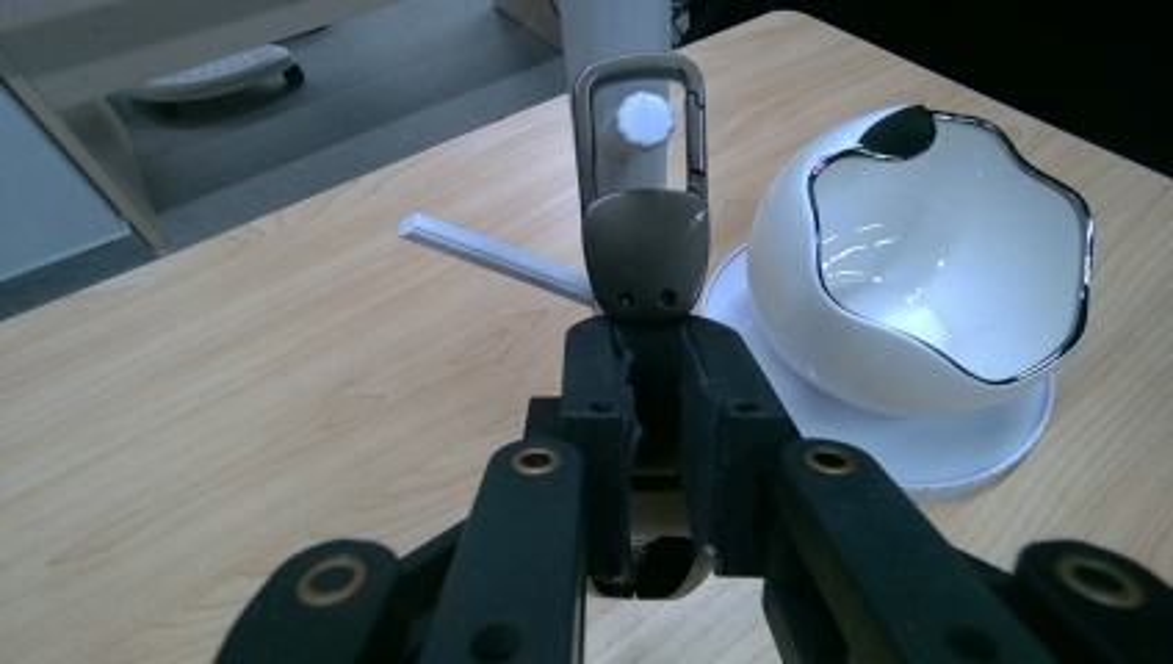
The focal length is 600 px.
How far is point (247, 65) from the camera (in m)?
1.55
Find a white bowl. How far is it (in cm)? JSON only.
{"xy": [939, 261], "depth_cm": 29.4}
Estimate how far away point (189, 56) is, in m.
1.14
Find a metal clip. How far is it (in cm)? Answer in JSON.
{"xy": [640, 195], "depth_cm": 11.0}
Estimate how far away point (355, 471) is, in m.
0.28
